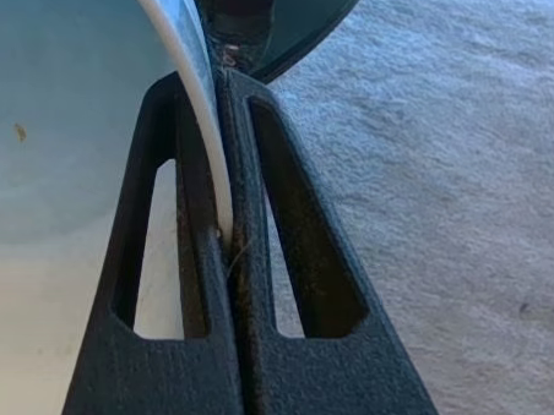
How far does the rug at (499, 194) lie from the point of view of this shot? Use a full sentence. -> The range from the camera to the rug at (499, 194) is 1.060m.
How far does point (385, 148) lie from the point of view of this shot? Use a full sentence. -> The range from the camera to point (385, 148) is 1.087m.
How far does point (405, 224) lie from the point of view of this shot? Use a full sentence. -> The range from the camera to point (405, 224) is 1.013m.
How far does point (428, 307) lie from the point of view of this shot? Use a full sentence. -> The range from the camera to point (428, 307) is 0.946m.
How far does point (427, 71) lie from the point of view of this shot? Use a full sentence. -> The range from the camera to point (427, 71) is 1.188m.
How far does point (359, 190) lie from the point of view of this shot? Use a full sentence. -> The range from the camera to point (359, 190) is 1.040m.
